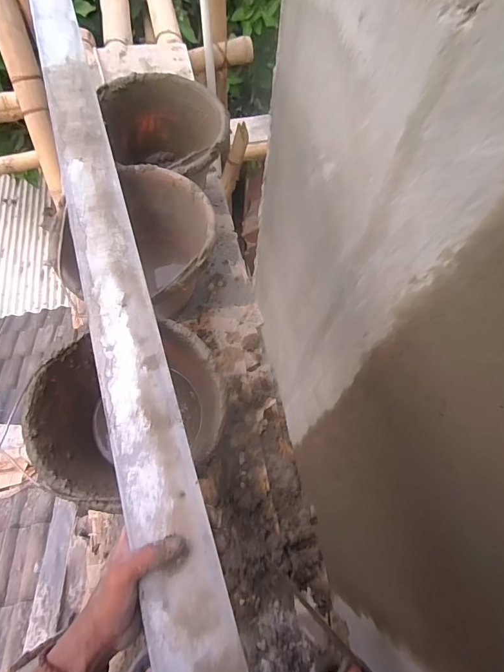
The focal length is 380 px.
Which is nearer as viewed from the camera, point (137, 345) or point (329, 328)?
point (137, 345)

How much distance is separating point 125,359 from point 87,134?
1.241 feet

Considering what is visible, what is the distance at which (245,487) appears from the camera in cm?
54.6

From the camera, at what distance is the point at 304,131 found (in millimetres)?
1094

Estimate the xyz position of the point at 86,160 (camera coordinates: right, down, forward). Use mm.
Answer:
(-240, -249, 547)

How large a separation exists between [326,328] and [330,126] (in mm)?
527

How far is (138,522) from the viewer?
33.5cm

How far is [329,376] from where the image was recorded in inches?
48.11

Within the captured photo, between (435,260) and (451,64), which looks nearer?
(451,64)

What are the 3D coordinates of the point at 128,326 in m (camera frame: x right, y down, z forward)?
(-0.145, -0.009, 0.431)

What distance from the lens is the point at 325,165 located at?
979 mm

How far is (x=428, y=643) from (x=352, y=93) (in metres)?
1.19

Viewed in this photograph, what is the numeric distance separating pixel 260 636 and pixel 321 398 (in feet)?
2.93

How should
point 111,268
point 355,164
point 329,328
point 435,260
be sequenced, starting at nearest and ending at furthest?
1. point 111,268
2. point 435,260
3. point 355,164
4. point 329,328

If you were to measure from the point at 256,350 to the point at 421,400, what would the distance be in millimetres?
320

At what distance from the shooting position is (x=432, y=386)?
666mm

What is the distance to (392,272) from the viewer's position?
0.74 meters

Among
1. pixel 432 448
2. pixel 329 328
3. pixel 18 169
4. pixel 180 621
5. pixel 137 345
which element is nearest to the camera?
pixel 180 621

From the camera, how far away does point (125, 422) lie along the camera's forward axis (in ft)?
1.24

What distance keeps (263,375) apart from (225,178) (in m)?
1.05

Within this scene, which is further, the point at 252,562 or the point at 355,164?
the point at 355,164

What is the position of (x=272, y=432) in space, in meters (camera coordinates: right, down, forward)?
(0.033, 0.162, 0.609)

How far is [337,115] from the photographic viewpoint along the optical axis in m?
0.88
